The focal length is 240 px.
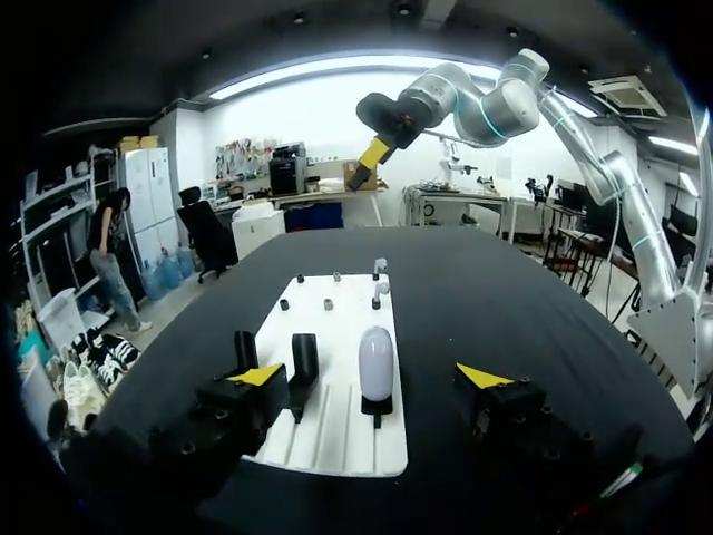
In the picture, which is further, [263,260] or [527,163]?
[527,163]

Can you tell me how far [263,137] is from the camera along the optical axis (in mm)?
2646

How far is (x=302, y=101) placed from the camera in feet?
8.019

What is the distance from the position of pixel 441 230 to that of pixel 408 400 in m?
0.590

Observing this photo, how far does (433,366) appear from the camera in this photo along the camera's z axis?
211 millimetres

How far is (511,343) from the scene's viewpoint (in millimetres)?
227

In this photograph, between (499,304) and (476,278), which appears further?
(476,278)

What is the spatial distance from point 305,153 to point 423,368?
10.036 ft

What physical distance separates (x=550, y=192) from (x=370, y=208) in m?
2.681

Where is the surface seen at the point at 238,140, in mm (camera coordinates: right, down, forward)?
(-2002, -2091, 2632)

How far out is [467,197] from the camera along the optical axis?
2059 millimetres

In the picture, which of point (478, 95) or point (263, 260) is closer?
point (478, 95)

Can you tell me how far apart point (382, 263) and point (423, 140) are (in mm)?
2951

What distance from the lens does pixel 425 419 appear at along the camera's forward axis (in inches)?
6.22

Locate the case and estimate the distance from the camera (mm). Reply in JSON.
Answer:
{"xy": [374, 359], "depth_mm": 142}

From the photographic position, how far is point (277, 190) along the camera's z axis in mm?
2510

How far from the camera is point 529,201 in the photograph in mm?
2278

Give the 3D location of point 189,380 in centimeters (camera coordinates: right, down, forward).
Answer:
(-19.8, 10.8, 17.9)
